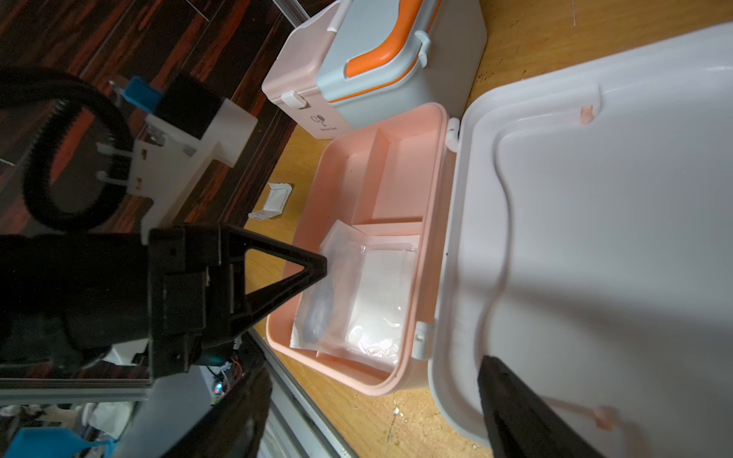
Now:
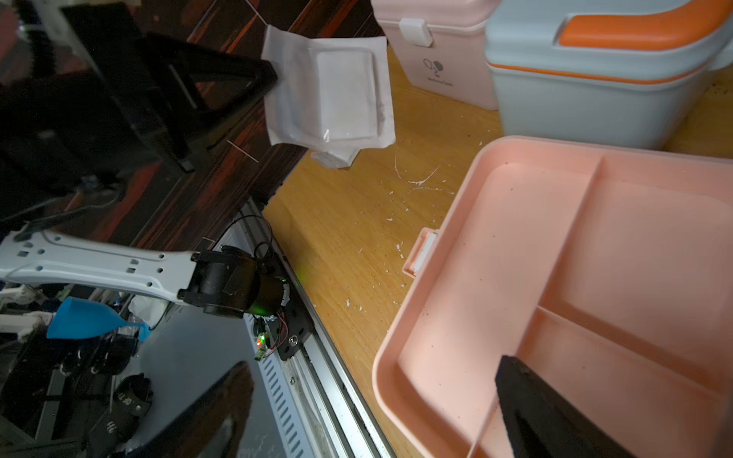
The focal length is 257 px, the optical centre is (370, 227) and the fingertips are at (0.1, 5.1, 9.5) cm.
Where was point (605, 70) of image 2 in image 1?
[373, 83]
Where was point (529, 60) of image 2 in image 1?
[341, 92]
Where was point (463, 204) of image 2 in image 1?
[320, 192]
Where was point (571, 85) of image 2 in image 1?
[367, 98]
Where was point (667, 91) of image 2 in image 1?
[409, 83]
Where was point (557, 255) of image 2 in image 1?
[361, 193]
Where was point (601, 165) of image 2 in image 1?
[380, 133]
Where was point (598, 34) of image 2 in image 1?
[360, 65]
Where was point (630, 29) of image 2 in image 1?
[370, 58]
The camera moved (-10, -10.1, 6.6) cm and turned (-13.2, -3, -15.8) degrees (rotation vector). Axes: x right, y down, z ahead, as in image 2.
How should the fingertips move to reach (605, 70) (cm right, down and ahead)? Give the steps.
In image 1: (373, 83)
Lens distortion: small
Corrected for the turn = (373, 83) rotated by (13.2, 3, 15.8) degrees = (444, 1)
Disparity in x = 444 - 605 = -161 px
Pixels from centre = 444 - 370 = 74 px
Depth = (focal length × move right - pixels from centre × move ahead) / disparity = (257 × (-10) - 74 × 6.6) / (-161) = (-2570 - 488.4) / (-161) = -3058.4 / (-161) = 19.0 cm
Right of the camera ≈ 17.4 cm
Down from the camera ≈ -10.9 cm
Offset = (right, down, depth) - fingertips = (17.4, -10.9, 19.0) - (0.1, 5.1, 9.5) = (17.3, -16.0, 9.5) cm
Is that point where the fingertips would close? no
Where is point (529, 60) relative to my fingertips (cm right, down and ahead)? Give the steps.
In image 1: (341, 92)
Lens distortion: small
Corrected for the turn = (341, 92) rotated by (13.2, 3, 15.8) degrees = (404, 4)
Disparity in x = 404 - 529 = -125 px
Pixels from centre = 404 - 370 = 34 px
Depth = (focal length × move right - pixels from centre × move ahead) / disparity = (257 × (-10) - 34 × 6.6) / (-125) = (-2570 - 224.4) / (-125) = -2794.4 / (-125) = 22.4 cm
Right of the camera ≈ 13.9 cm
Down from the camera ≈ -13.6 cm
Offset = (right, down, depth) - fingertips = (13.9, -13.6, 22.4) - (0.1, 5.1, 9.5) = (13.8, -18.7, 12.9) cm
Is that point where the fingertips would close? no
